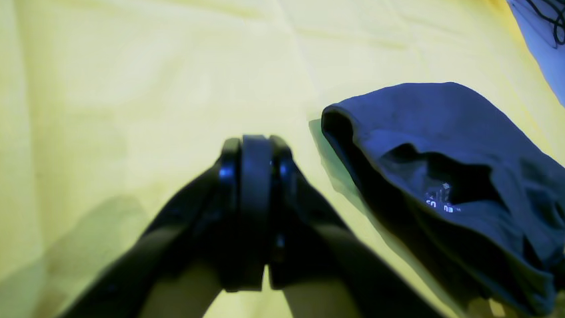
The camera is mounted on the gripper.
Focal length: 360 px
Prompt: Pixel <108, 43>: more than 40 cm from the lens or not? True or false?
Response: false

Prompt: Does pixel <16, 85> lie farther from the camera than pixel <337, 91>? True or false?
Response: false

Prompt: what's the real distance pixel <175, 131> to pixel <93, 221>
Response: about 7.6 cm

